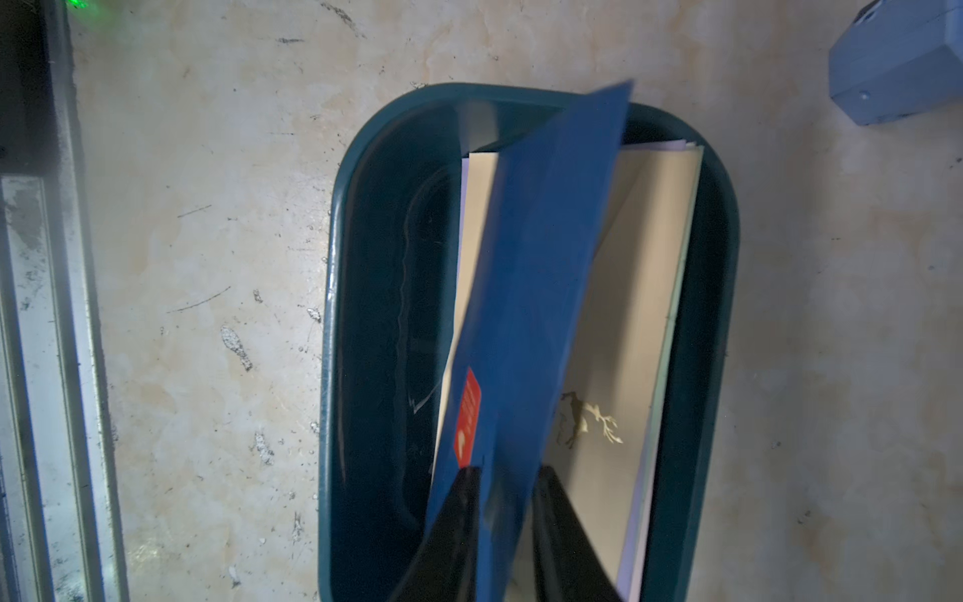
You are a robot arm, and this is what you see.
The remaining forward travel before the fingers are even with the storage box at 363,365 is 68 millimeters.
The camera's distance to the red sticker at 469,417 comes out to 125 millimeters.
The off-center distance of the red sticker at 469,417 from the gripper centerline is 10 millimeters to the left.
